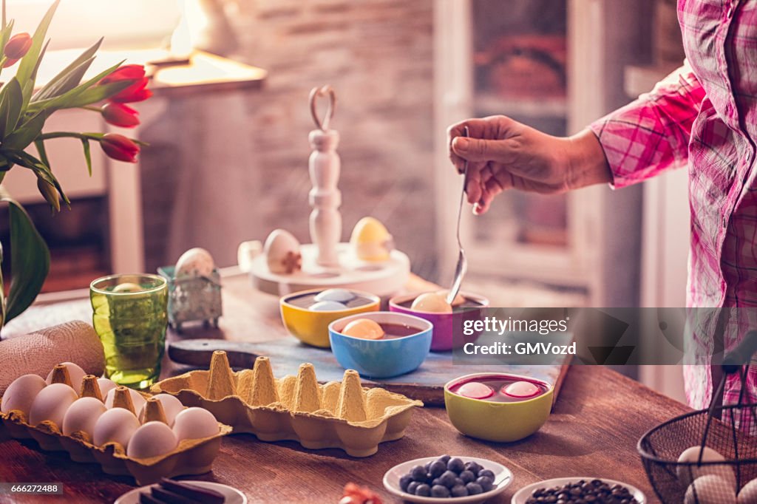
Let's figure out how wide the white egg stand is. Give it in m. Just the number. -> 0.20
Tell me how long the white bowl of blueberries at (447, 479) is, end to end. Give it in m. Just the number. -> 0.12
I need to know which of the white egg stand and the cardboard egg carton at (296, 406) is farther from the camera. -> white egg stand
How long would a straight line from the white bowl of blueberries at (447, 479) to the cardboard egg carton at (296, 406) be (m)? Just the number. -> 0.20
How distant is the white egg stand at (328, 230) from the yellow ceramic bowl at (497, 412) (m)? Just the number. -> 0.51
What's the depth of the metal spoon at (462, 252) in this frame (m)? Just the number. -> 1.71
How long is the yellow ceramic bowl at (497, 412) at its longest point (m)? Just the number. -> 0.10
